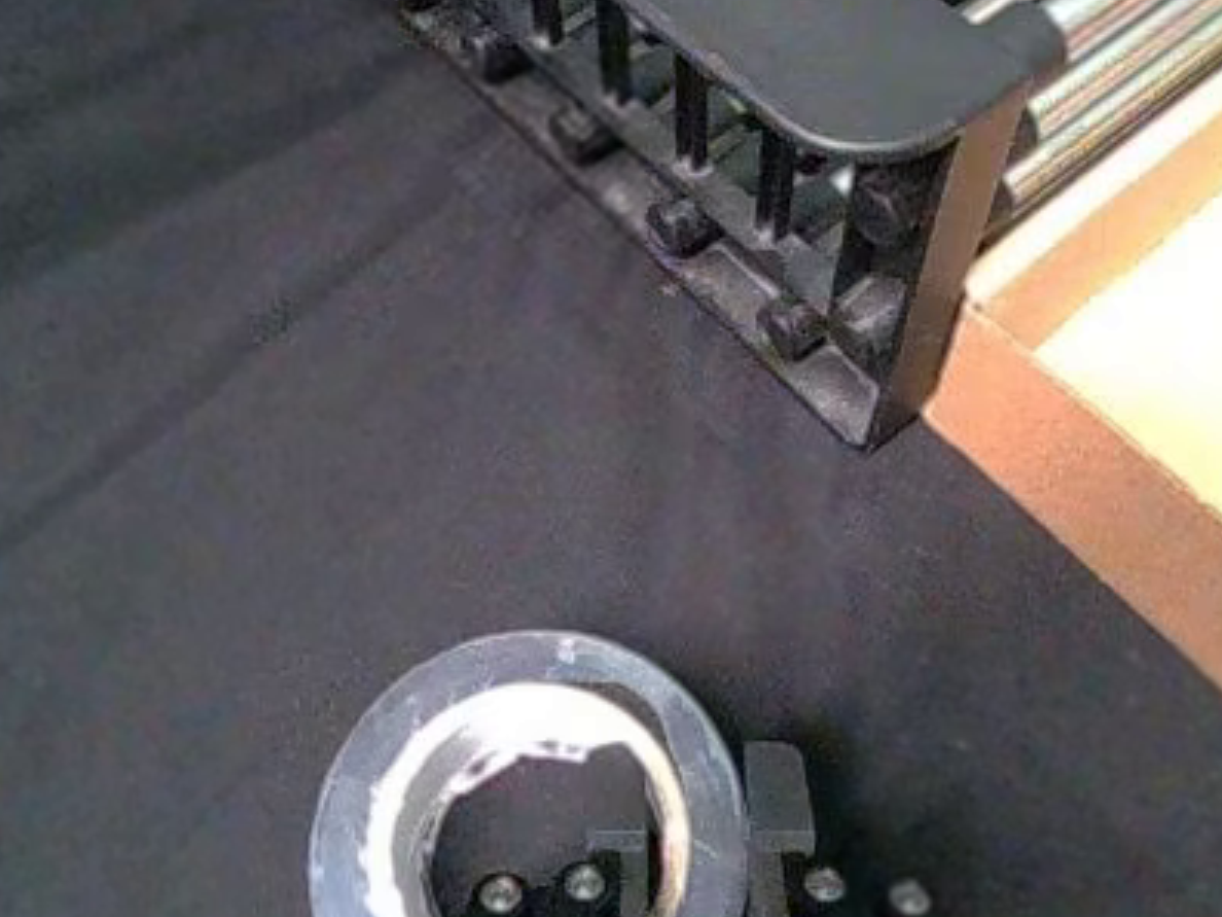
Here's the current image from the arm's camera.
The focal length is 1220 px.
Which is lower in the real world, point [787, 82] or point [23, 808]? Point [23, 808].
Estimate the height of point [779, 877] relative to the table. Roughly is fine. 4 cm.
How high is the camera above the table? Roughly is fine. 19 cm.
